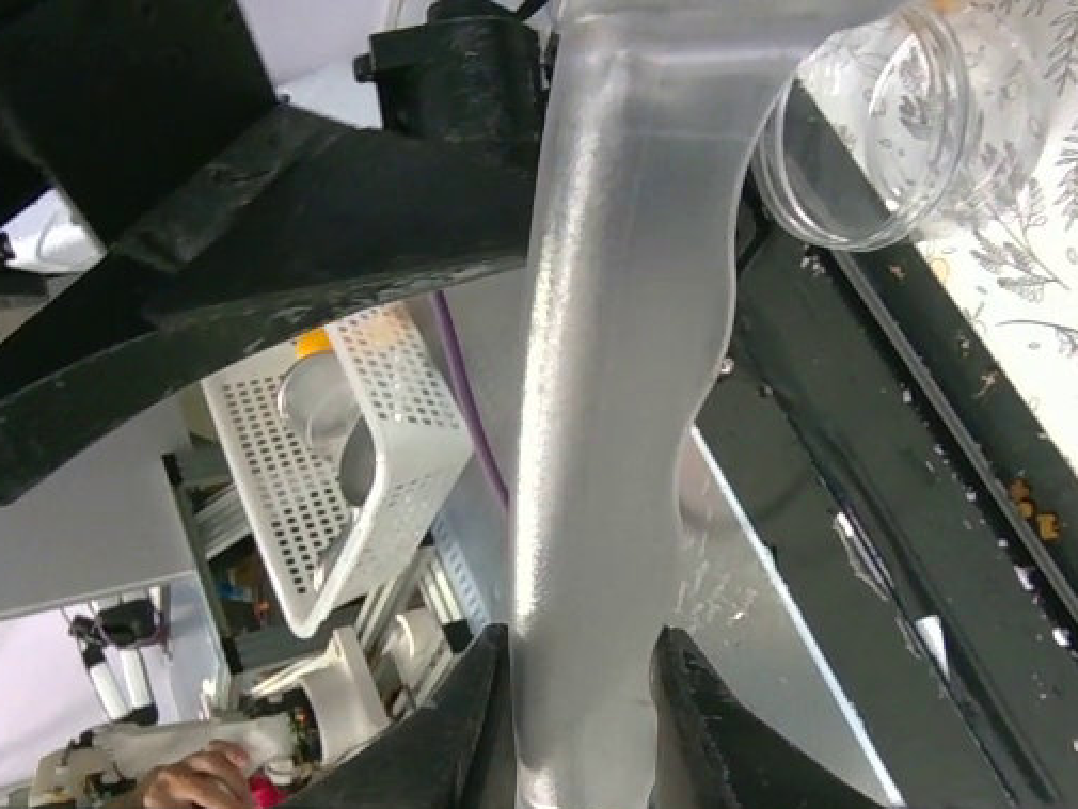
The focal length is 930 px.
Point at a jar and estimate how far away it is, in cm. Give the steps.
Pixel: (908, 118)
Edges: (758, 185), (1039, 79)
Apparent span = √((1039 - 758)² + (185 - 79)²) = 300 px
True span ≈ 11.4 cm
Distance from the camera = focal length · true span / apparent span = 930 · 11.4 / 300 = 35.3 cm
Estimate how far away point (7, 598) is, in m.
2.035
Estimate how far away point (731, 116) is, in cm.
8.8
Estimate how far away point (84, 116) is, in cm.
16.0
